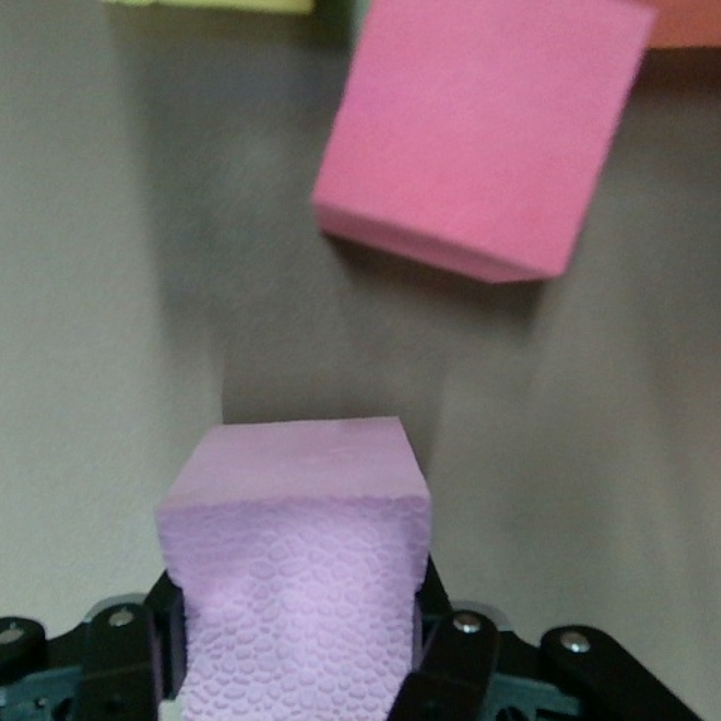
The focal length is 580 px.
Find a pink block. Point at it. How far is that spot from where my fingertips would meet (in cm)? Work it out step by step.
Where the fingertips would meet: pixel (305, 587), depth ≈ 16.4 cm
Pink block: pixel (476, 120), depth ≈ 12.4 cm
Forward = object depth - fingertip depth = 12.4 - 16.4 = -4.0 cm
Right of the fingertips ≈ 3.9 cm
Down from the fingertips ≈ -11.5 cm
Distance = sqrt(forward^2 + right^2 + down^2) = sqrt((-4.0)^2 + 3.9^2 + (-11.5)^2) = 12.8 cm
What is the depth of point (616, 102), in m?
0.12
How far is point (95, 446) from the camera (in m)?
0.19
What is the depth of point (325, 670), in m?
0.13
